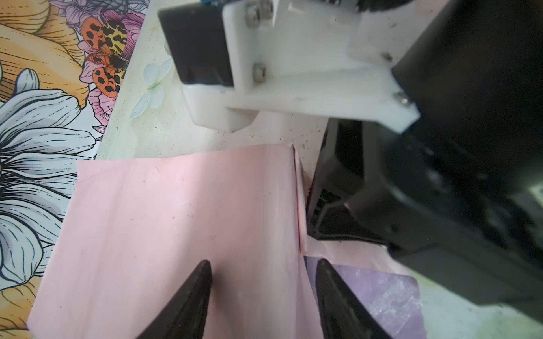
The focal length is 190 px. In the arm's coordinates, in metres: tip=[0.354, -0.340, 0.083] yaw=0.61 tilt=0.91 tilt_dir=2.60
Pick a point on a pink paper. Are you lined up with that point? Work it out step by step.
Pink paper: at (181, 219)
Spot straight below the gripper: (263, 273)
Gap right in the picture ≈ -0.050 m
Gap up in the picture ≈ 0.026 m
Picture right, in the arm's axes = (cos(yaw), sin(yaw)) = (cos(0.61), sin(0.61)) = (0.820, 0.573)
Picture up, in the arm's axes = (-sin(yaw), cos(yaw)) = (-0.573, 0.820)
Move = gap right × picture right + gap up × picture up = -0.050 × (0.820, 0.573) + 0.026 × (-0.573, 0.820) = (-0.056, -0.007) m
Target = tip + move = (0.354, -0.340) + (-0.056, -0.007) = (0.298, -0.347) m
Length of the move = √((-0.056)² + (-0.007)²) = 0.056 m
Lined up (within 0.02 m)? 0.056 ≥ 0.02, so no
